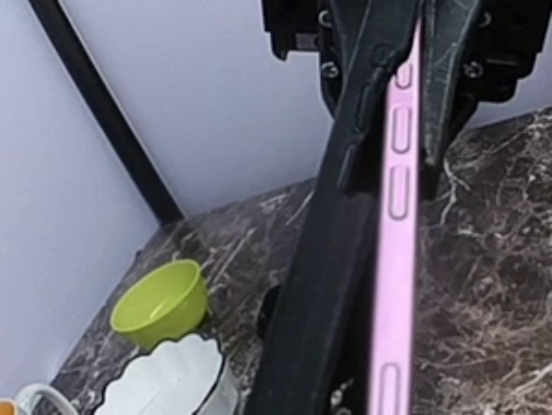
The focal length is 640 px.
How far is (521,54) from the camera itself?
211 mm

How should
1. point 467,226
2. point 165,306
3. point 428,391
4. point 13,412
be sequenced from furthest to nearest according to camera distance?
point 165,306 > point 467,226 > point 13,412 > point 428,391

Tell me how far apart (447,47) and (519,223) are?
42.0cm

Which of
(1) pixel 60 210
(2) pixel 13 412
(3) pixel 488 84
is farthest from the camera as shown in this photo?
(1) pixel 60 210

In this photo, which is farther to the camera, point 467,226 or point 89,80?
point 89,80

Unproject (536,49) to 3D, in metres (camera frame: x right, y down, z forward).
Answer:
(0.091, -0.058, 0.209)

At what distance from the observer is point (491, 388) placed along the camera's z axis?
0.398 m

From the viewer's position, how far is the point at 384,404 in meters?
0.091

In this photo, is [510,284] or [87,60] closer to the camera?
[510,284]

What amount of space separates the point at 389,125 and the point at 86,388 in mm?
639

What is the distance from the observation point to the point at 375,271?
0.103m

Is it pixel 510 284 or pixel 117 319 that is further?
pixel 117 319

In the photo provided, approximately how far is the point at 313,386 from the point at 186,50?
872mm

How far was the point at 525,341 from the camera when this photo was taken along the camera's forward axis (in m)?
0.417

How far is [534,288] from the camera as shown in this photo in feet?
1.505

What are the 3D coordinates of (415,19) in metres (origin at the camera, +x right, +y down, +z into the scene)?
(0.029, -0.041, 0.131)

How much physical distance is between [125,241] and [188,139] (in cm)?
18.6

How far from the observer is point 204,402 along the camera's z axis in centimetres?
47.2

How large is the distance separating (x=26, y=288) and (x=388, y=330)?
776mm

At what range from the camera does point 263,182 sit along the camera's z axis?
0.995m

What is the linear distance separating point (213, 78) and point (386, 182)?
840mm

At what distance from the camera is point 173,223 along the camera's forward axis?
3.201 ft

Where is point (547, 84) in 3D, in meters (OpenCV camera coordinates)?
(0.350, -0.165, 0.768)
